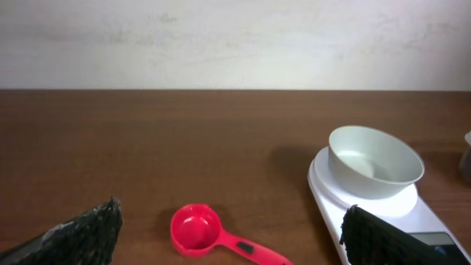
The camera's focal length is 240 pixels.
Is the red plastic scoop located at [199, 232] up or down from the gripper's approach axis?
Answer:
Move the gripper down.
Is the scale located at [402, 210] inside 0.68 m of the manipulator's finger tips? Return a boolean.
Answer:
true
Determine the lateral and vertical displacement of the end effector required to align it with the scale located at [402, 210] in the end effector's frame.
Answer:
You'd move 0.221 m right and 0.157 m down.
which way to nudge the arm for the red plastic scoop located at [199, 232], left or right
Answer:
That's left.
